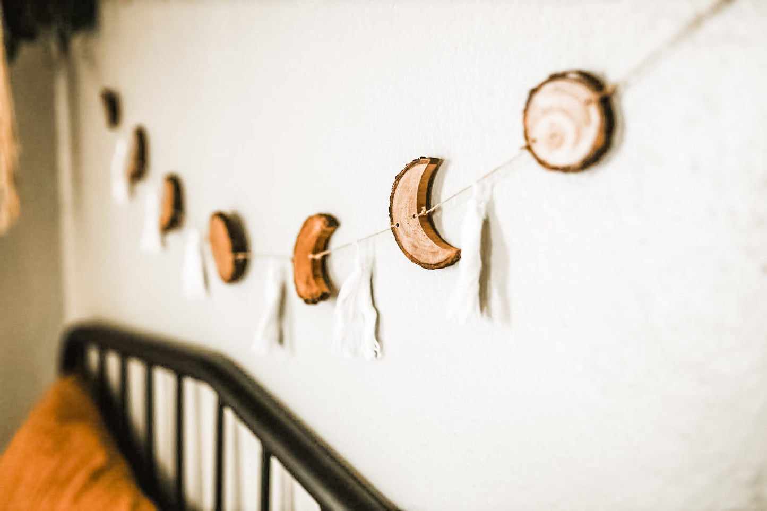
Operator: The white yarn tassel at (x=470, y=259): how long? Reply in plain English.
Robot: The real-world length of the white yarn tassel at (x=470, y=259) comes to approximately 3.7 in.
Operator: Estimate the wood grain ring at (x=569, y=121)'s real width, not how big it looks in the image. Reply in plain English.
Robot: The physical width of the wood grain ring at (x=569, y=121) comes out to 2.3 in.
Operator: What would a ruler say the wooden moon slice at (x=415, y=225) is, lengthwise? Reply in plain English.
Robot: A ruler laid along the wooden moon slice at (x=415, y=225) would read about 3.0 in.
Operator: What's the depth to the wooden moon slice at (x=415, y=225)? Reply in plain English.
Robot: The depth of the wooden moon slice at (x=415, y=225) is 14.3 in.
